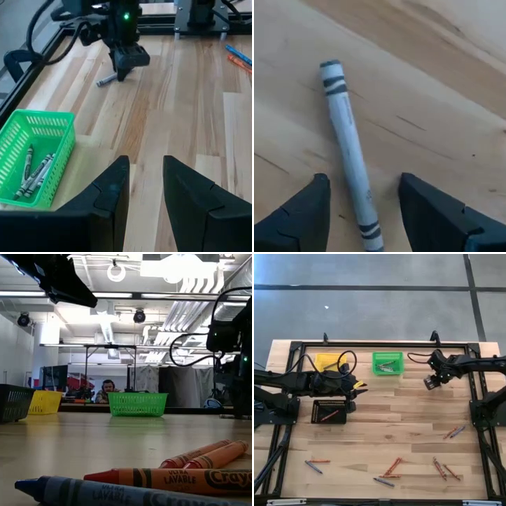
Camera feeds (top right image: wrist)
Input: sideways + vertical offset from gripper axis to the grey crayon at pixel (352, 169)
(in cm)
Output: left by 0.7, up by 0.8
